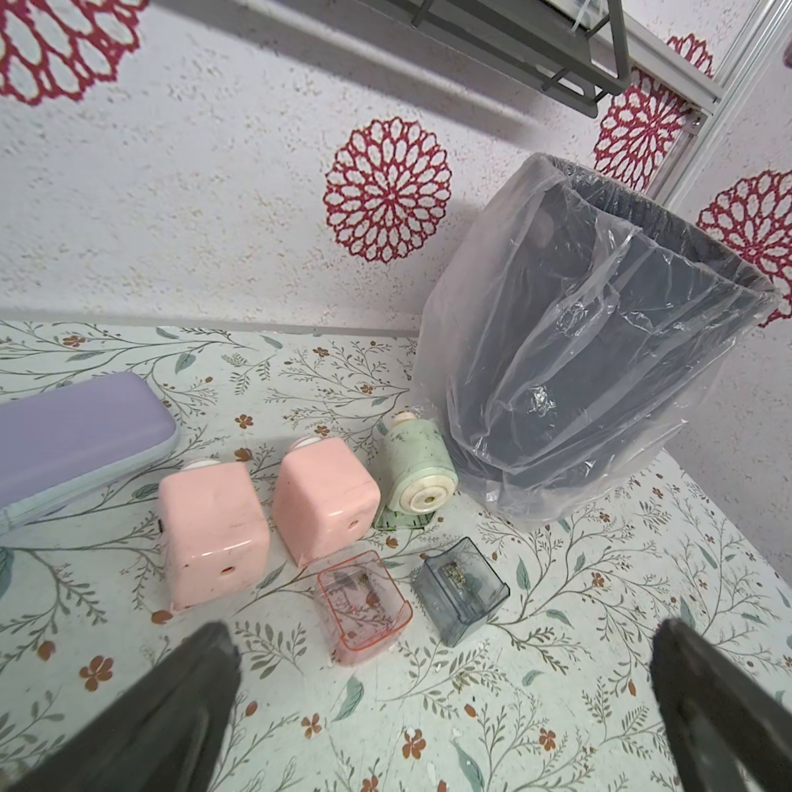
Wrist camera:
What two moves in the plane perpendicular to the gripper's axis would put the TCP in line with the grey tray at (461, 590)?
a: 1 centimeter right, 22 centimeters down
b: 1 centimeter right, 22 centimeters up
a
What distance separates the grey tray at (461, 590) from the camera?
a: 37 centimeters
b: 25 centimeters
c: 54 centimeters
a
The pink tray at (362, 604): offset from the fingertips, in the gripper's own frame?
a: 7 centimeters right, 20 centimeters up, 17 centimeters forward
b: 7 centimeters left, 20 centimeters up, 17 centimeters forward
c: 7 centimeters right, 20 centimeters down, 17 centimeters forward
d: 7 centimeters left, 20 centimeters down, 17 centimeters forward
d
